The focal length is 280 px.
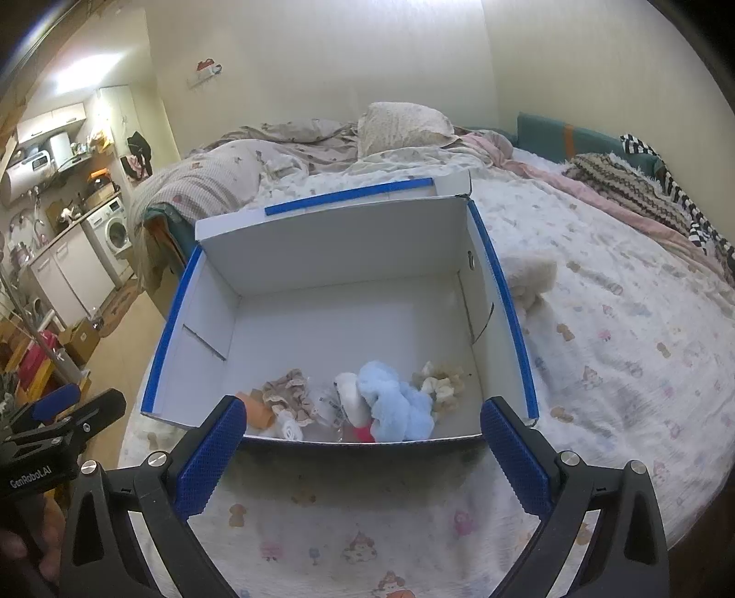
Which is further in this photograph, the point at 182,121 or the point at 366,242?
the point at 182,121

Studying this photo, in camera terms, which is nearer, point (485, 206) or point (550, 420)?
point (550, 420)

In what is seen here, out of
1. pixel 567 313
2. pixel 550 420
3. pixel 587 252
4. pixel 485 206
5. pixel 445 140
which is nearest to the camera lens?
pixel 550 420

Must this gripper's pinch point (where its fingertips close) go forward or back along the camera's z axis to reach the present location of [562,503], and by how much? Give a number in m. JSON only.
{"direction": "back", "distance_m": 0.084}

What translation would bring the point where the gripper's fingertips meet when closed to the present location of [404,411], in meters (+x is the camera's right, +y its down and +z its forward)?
(0.028, 0.033, 0.075)

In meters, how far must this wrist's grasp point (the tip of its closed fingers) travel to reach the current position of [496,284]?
0.150

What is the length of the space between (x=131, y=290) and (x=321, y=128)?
6.865ft

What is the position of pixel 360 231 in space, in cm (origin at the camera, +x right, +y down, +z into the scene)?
(-0.6, -9.9, 31.0)

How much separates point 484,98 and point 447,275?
5.637 ft

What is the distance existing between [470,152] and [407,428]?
3.499 feet

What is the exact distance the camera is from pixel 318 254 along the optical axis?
34.0 centimetres

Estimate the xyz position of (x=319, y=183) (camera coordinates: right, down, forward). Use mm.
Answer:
(-171, -501, 954)

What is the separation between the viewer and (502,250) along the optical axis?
469mm

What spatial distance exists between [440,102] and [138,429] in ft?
6.370

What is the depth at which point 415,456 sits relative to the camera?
248 millimetres

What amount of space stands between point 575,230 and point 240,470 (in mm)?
752

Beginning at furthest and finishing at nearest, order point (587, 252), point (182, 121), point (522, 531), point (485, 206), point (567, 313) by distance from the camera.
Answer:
point (182, 121) > point (485, 206) > point (587, 252) > point (567, 313) > point (522, 531)

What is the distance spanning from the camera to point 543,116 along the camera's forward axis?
3.085 feet

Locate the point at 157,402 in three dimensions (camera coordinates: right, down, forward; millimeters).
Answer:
(-207, 83, 217)

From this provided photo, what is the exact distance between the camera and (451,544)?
17.5 centimetres

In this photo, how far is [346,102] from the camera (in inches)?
50.24

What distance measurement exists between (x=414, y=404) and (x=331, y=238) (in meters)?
0.203

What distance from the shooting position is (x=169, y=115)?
110.4 centimetres

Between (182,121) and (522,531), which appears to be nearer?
(522,531)

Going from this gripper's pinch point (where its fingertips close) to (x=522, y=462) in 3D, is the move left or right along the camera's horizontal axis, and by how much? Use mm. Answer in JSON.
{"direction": "right", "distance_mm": 47}

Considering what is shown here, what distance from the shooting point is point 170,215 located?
49.7 centimetres

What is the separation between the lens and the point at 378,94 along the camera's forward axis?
125.5 centimetres
